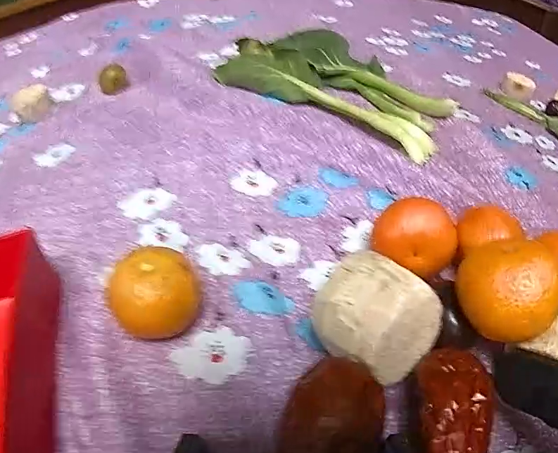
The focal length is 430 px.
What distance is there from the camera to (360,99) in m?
0.288

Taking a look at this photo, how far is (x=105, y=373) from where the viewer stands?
0.135 metres

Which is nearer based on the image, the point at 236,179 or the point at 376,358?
the point at 376,358

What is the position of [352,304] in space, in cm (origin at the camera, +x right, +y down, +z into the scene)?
(2.1, 2.2, 12.2)

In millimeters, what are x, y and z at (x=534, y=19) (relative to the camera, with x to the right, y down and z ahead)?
(814, -752, 1150)

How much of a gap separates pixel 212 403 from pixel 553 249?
5.65 inches

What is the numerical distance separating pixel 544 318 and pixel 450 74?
0.303 m

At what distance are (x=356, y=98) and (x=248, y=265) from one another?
16.9 cm

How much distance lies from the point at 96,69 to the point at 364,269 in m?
0.325

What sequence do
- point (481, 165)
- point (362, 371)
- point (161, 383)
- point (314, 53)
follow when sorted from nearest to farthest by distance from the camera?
1. point (362, 371)
2. point (161, 383)
3. point (481, 165)
4. point (314, 53)

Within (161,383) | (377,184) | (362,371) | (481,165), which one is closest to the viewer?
(362,371)

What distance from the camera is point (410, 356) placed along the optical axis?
4.61 inches

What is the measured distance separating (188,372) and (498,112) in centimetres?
29.8

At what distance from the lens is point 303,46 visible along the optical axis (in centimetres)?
31.9

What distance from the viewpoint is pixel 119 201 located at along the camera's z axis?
8.12 inches

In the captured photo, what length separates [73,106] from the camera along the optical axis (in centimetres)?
29.5

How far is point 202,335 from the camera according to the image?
14.8 centimetres

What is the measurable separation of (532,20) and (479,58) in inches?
43.72

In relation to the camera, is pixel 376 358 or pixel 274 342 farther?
pixel 274 342

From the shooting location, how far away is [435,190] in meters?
0.209

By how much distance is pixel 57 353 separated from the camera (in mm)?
140

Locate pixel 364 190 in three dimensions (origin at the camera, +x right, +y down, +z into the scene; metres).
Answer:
(0.041, -0.018, 0.207)

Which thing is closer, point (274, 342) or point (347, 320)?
point (347, 320)
